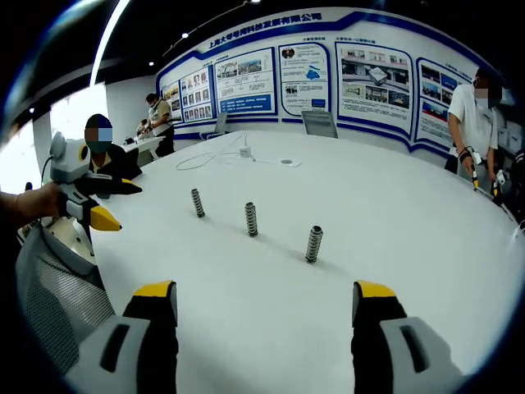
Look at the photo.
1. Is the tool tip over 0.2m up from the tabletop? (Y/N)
N
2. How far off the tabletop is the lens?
approx. 0.192m
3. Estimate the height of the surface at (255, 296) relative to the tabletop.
approx. 0.000m
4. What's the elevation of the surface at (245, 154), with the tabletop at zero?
approx. 0.016m
